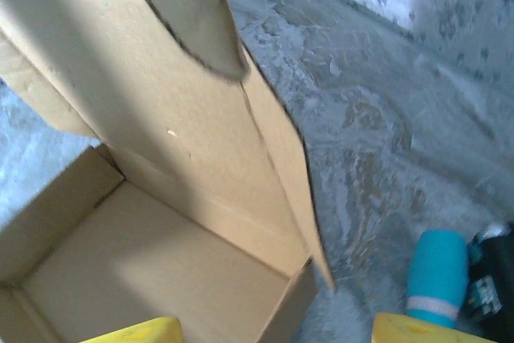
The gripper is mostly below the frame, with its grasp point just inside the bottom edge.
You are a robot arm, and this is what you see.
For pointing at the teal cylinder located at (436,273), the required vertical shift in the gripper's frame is down.
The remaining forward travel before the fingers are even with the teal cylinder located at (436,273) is 0.14 m.
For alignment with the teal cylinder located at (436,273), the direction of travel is right.
